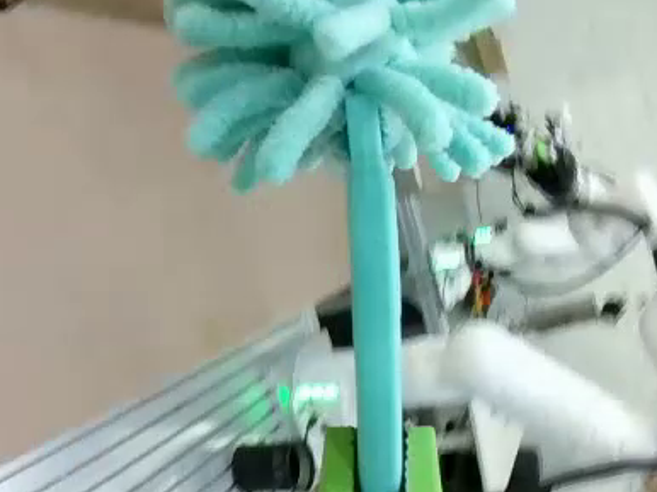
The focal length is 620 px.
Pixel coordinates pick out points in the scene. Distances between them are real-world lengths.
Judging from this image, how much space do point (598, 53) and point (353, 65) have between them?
359.9 centimetres

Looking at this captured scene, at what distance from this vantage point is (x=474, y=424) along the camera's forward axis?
2089mm

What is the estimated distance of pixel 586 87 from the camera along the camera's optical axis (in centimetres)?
326.4

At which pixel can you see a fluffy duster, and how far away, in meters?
[334, 19], 0.119 meters

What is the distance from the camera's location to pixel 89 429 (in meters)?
0.65

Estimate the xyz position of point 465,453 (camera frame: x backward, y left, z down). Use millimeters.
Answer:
(-2192, -522, 772)

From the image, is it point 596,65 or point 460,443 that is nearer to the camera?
point 460,443

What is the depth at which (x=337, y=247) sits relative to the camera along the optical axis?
1.03 meters

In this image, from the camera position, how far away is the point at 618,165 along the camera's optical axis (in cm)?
324.9

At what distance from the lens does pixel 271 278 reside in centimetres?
81.7

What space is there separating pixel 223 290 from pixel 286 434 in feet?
1.36

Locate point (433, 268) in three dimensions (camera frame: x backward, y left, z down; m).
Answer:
(-2.125, -0.364, 0.074)

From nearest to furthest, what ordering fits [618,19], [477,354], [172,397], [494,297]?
1. [172,397]
2. [477,354]
3. [494,297]
4. [618,19]

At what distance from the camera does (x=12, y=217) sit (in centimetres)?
46.0

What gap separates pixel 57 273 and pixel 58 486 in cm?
26.1

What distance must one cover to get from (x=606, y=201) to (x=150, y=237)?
2.661 ft

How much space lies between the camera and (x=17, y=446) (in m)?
0.41

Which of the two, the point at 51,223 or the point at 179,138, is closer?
the point at 51,223
